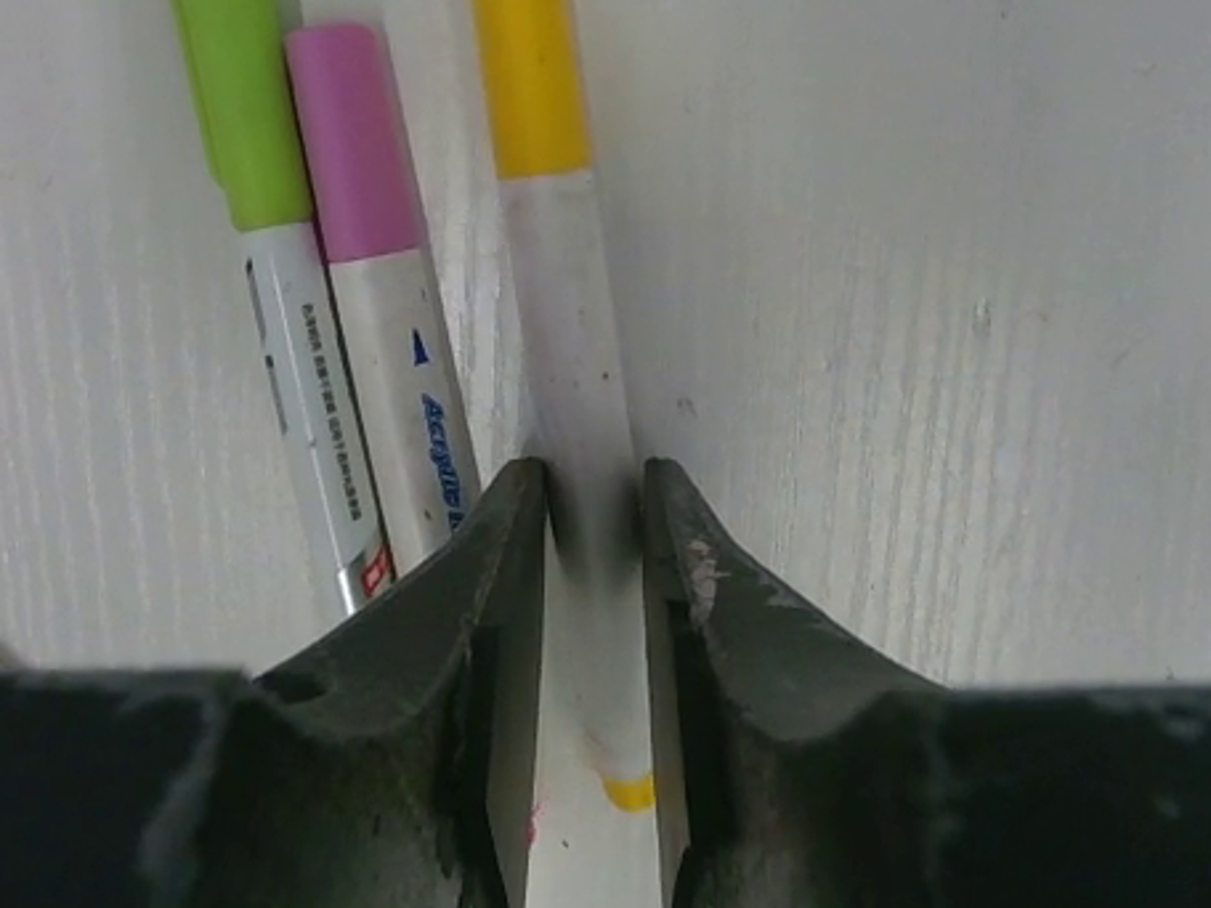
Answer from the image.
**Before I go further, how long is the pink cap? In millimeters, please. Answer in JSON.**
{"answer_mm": 31}

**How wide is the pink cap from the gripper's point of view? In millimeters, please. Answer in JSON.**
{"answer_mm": 13}

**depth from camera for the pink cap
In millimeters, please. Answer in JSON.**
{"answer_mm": 135}

